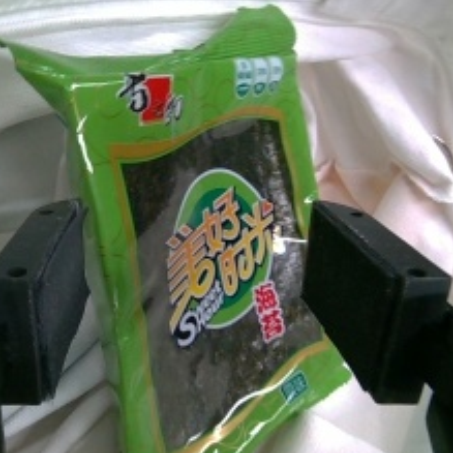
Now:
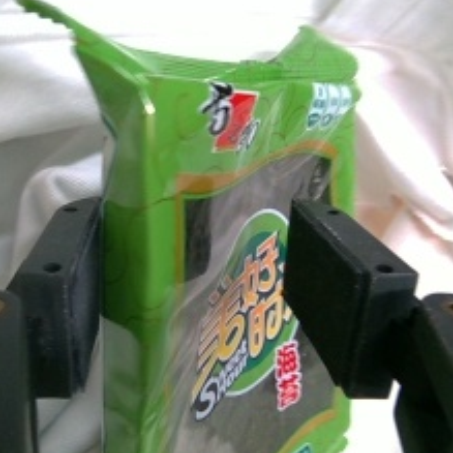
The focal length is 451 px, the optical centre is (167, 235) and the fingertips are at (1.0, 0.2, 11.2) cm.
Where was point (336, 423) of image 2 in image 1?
[328, 354]
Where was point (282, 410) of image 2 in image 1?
[268, 341]
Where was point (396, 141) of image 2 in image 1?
[393, 112]
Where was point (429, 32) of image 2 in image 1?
[421, 10]
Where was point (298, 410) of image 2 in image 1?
[286, 342]
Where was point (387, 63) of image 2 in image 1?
[386, 40]
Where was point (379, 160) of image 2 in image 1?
[378, 130]
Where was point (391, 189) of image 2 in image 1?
[391, 157]
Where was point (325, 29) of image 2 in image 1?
[325, 11]
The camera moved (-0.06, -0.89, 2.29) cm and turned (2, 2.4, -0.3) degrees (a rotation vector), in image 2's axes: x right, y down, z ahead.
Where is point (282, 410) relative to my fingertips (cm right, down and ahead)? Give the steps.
In image 1: (268, 341)
Lens distortion: small
Corrected for the turn = (268, 341) rotated by (-2, -2.4, 0.3) degrees = (249, 357)
Disparity in y = 357 − 410 = -53 px
Pixels from centre = 357 − 235 = 122 px
Depth = (focal length × move down − pixels from centre × move ahead) / disparity = (451 × (-0.89) − 122 × 2.29) / (-53) = (-401.39 − 279.38) / (-53) = -680.77 / (-53) = 12.8 cm
Right of the camera = (x − centre x) × depth / focal length = (282 − 167) × 12.8 / 451 = 3.3 cm
Down from the camera = (y − centre y) × depth / focal length = (410 − 235) × 12.8 / 451 = 5.0 cm
From the fingertips = (right, down, depth) − fingertips = (3.3, 5.0, 12.8) − (1.0, 0.2, 11.2) = (2.3, 4.8, 1.6) cm
If I closed now, would that point be between the fingertips? no
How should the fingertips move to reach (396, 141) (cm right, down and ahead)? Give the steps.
In image 1: (393, 112)
Lens distortion: small
Corrected for the turn = (393, 112) rotated by (-2, -2.4, 0.3) degrees = (369, 132)
Disparity in x = 369 − 396 = -27 px
Pixels from centre = 369 − 167 = 202 px
Depth = (focal length × move right − pixels from centre × move ahead) / disparity = (451 × (-0.06) − 202 × 2.29) / (-27) = (-27.06 − 462.58) / (-27) = -489.64 / (-27) = 18.1 cm
Right of the camera = (x − centre x) × depth / focal length = (396 − 167) × 18.1 / 451 = 9.2 cm
Down from the camera = (y − centre y) × depth / focal length = (141 − 235) × 18.1 / 451 = -3.8 cm
From the fingertips = (right, down, depth) − fingertips = (9.2, -3.8, 18.1) − (1.0, 0.2, 11.2) = (8.2, -4.0, 6.9) cm
If I closed now, would that point be between the fingertips? no
